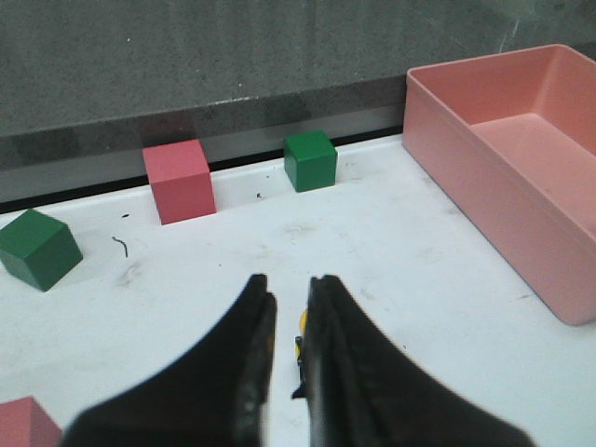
### Edge to edge, how wide is the pink cube at (177, 167), in m?
Approximately 0.057 m

### Pick the nearer of the green cube at (40, 251) and the pink bin.
The green cube

### The pink cube at (177, 167) — how long is it, in m?
Approximately 0.082 m

